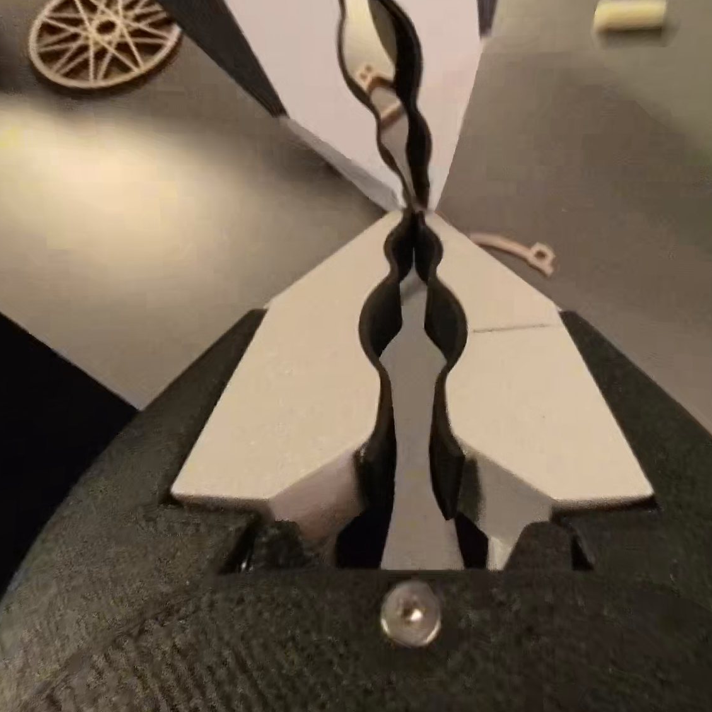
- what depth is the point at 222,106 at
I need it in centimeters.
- Roughly 20.3 cm from the viewpoint.
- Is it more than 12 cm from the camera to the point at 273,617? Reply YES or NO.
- NO.
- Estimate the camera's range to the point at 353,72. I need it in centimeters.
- The point at 353,72 sits about 20.0 cm away.
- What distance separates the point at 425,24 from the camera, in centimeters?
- It's 11.8 cm away.
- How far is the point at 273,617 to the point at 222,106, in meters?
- They're about 0.201 m apart.
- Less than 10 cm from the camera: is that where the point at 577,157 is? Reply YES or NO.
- NO.
